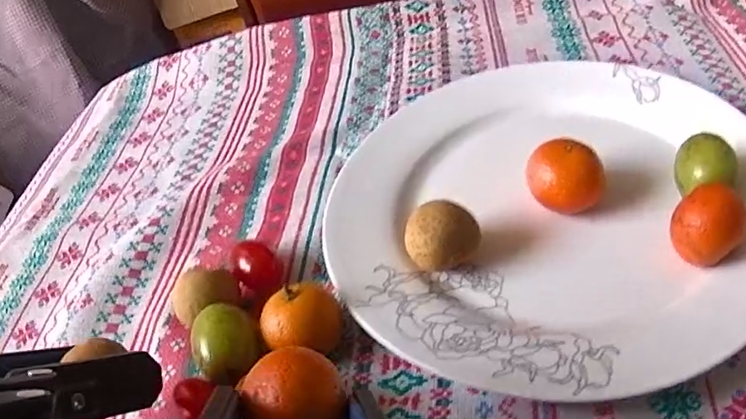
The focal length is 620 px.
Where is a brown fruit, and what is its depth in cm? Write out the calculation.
Pixel: (442, 236)
Opposite edges: (405, 245), (478, 223)
Size in the image = √((478 − 405)² + (245 − 223)²) = 76 px
Actual size ≈ 2.9 cm
Distance from the camera = focal length × actual size ÷ size in the image = 620 × 2.9 ÷ 76 = 23.7 cm
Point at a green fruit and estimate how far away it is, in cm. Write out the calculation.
Pixel: (224, 341)
Opposite edges: (189, 343), (260, 343)
Size in the image = 260 − 189 = 71 px
Actual size ≈ 2.7 cm
Distance from the camera = focal length × actual size ÷ size in the image = 620 × 2.7 ÷ 71 = 23.6 cm
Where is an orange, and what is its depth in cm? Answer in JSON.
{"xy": [292, 401], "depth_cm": 13.9}
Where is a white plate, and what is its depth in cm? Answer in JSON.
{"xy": [590, 298], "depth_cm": 20.3}
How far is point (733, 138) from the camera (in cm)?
21.8
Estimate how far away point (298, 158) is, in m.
0.330
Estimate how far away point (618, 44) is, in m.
0.318
